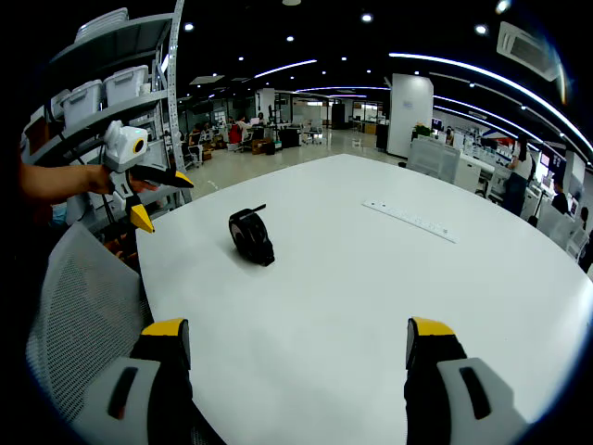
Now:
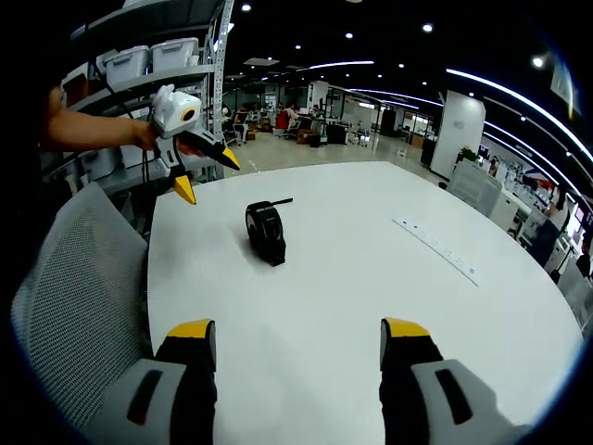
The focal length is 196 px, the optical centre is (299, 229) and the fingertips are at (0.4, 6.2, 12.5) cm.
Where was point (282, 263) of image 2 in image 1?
[272, 262]
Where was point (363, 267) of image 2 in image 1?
[346, 250]
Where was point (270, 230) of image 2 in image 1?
[256, 234]
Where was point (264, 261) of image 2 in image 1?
[255, 264]
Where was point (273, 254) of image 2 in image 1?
[263, 255]
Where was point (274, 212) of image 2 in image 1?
[256, 217]
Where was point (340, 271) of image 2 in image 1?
[326, 258]
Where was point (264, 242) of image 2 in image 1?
[252, 246]
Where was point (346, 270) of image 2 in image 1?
[331, 256]
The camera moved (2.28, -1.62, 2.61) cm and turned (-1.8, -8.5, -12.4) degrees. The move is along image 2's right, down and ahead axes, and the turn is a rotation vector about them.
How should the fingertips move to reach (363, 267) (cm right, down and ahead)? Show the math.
Match in image 1: (346, 250)
Lens distortion: too large to triangulate
Estimated depth ≈ 33.7 cm
Right of the camera ≈ 11.5 cm
Down from the camera ≈ 6.8 cm
Offset = (right, down, depth) - fingertips = (11.5, 6.8, 33.7) - (0.4, 6.2, 12.5) = (11.1, 0.6, 21.2) cm
Would closing now pinch that exact spot? no
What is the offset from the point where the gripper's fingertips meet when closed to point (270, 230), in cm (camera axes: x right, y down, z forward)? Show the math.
Match in image 1: (256, 234)
Lens distortion: small
Without the rotation = (256, 234) rotated by (1.8, 8.5, 12.4) degrees = (286, 222)
Parallax in x = 286 - 270 = 16 px
Pixels from centre = 286 - 299 = -13 px
Depth = (focal length × move right - pixels from centre × move ahead) / parallax = (196 × 2.28 - (-13) × 2.61) / 16 = (446.88 - (-33.93)) / 16 = 480.81 / 16 = 30.1 cm
Right of the camera ≈ -4.6 cm
Down from the camera ≈ 0.1 cm
Offset = (right, down, depth) - fingertips = (-4.6, 0.1, 30.1) - (0.4, 6.2, 12.5) = (-5.0, -6.1, 17.6) cm
Would closing now pinch that exact spot? no
